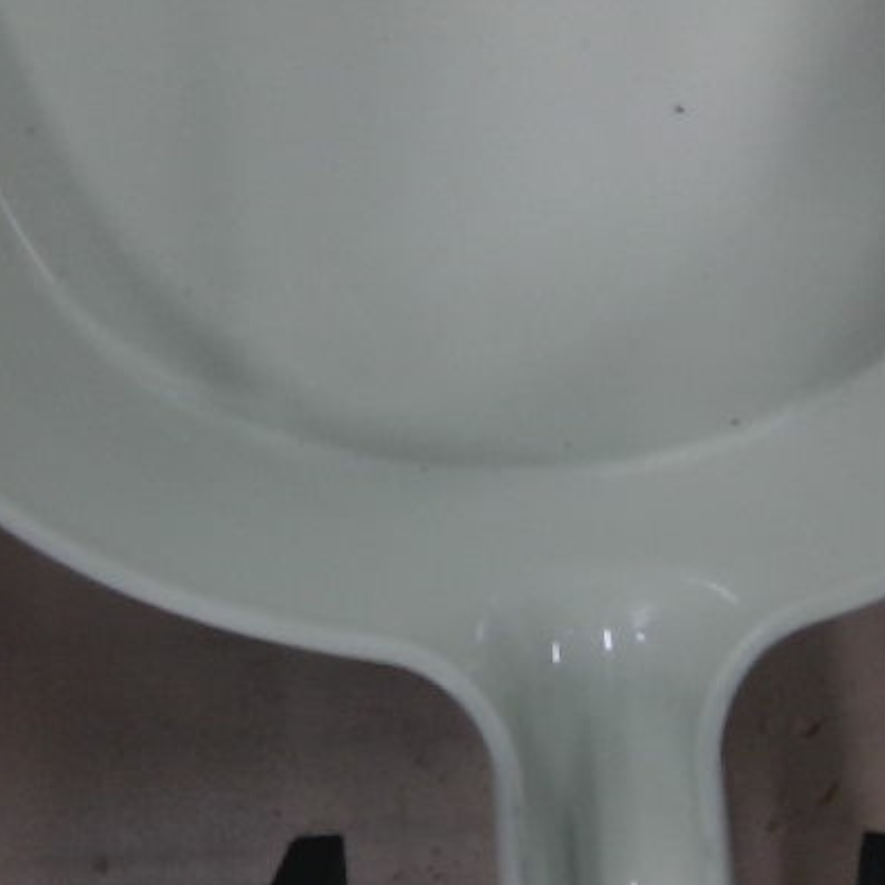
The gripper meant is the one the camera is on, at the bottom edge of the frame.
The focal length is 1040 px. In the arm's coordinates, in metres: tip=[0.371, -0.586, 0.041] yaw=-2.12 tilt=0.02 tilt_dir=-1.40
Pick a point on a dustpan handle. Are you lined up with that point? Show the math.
Dustpan handle: pixel (621, 861)
Spot straight below the gripper: (600, 877)
Gap right in the image: about 0.000 m
Gap up in the image: about 0.017 m
Image right, in the arm's axes = (cos(yaw), sin(yaw)) = (cos(-2.12), sin(-2.12)) = (-0.522, -0.853)
Image up, in the arm's axes = (-sin(yaw), cos(yaw)) = (0.853, -0.522)
Move = gap right * image right + gap up * image up = 0.000 * (-0.522, -0.853) + 0.017 * (0.853, -0.522) = (0.015, -0.009) m
Goal = tip + move = (0.371, -0.586) + (0.015, -0.009) = (0.386, -0.595) m
Length of the move = sqrt(0.015^2 + (-0.009)^2) = 0.017 m
Lined up (within 0.02 m)? 0.017 < 0.02, so yes
